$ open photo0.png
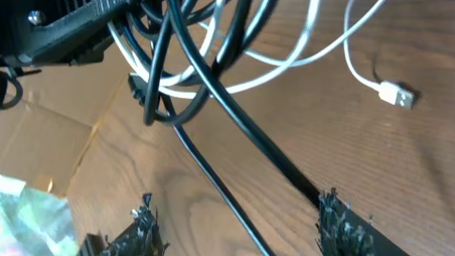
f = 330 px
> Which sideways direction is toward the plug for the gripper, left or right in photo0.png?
right
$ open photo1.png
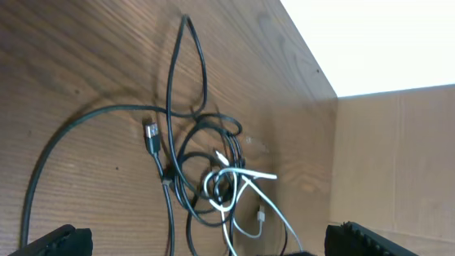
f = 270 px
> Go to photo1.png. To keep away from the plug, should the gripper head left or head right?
right
